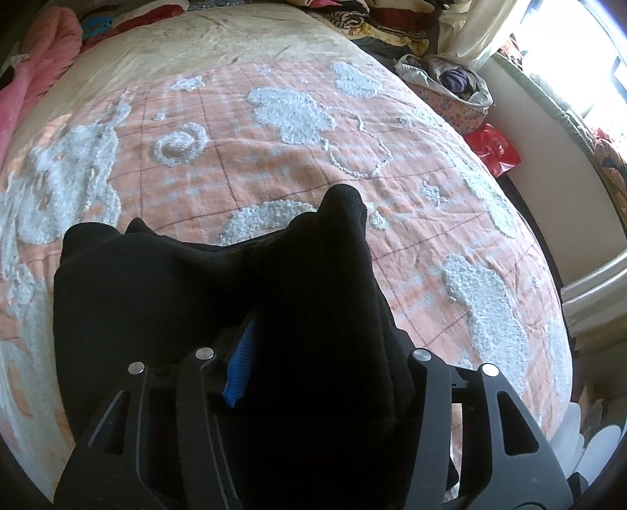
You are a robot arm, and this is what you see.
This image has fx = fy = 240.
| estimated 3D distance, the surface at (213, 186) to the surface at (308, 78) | 27 cm. |
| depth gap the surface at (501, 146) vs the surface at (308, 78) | 62 cm. |
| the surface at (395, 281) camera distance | 18 cm. |
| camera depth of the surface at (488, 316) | 17 cm. |
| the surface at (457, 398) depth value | 6 cm. |
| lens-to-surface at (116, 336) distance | 11 cm. |
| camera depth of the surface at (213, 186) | 19 cm. |
